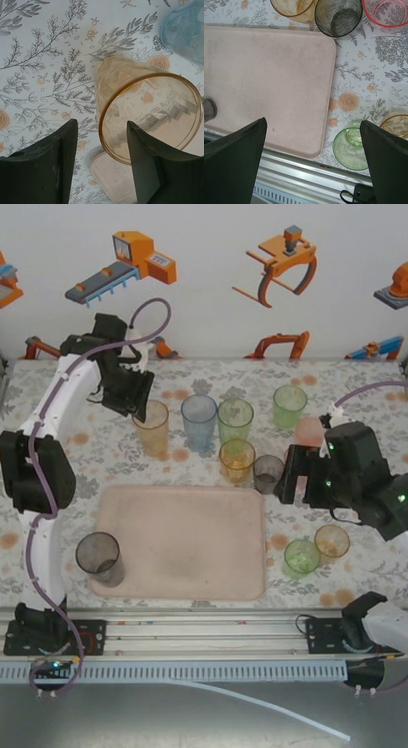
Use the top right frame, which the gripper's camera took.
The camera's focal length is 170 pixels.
Query: How far off is the green tumbler at pixel column 351, row 143 from whoever took this picture? Use cm. No need to be exact. Tell me briefly.
Result: It's about 35 cm away.
Query: For my depth test, please say which of the spot at column 245, row 41 and the spot at column 350, row 94 is the farther object. Tell me briefly.
Result: The spot at column 245, row 41 is more distant.
Query: Based on this photo, what's the distance between the green tumbler at pixel column 351, row 143 and the short orange tumbler at pixel column 406, row 130? Use cm. No need to be exact. Tell me briefly.
Result: Approximately 11 cm.
Query: Checking: how far is the short orange tumbler at pixel column 406, row 130 from my camera right now? Use cm. No need to be exact. Tell me briefly.
Result: About 31 cm.
Query: What's the distance to the spot at column 240, row 126 from the camera position? Use cm. No need to be exact. Tell me briefly.
Result: 45 cm or so.
